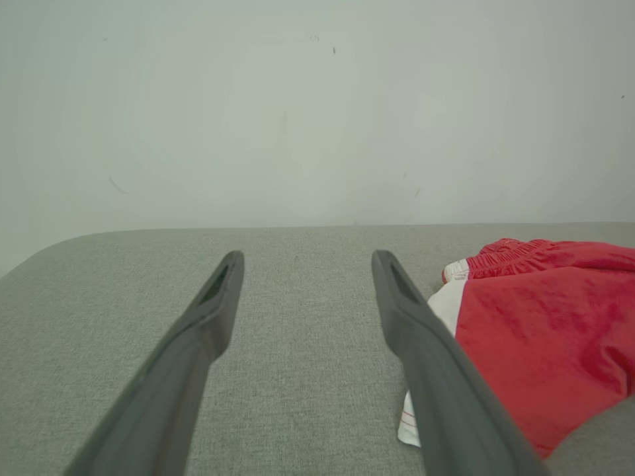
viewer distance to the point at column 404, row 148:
22.8 inches
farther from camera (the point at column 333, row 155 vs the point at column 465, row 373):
the point at column 333, row 155
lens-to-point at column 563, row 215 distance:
26.7 inches
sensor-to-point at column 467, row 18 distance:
19.5 inches
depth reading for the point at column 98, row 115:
19.4 inches
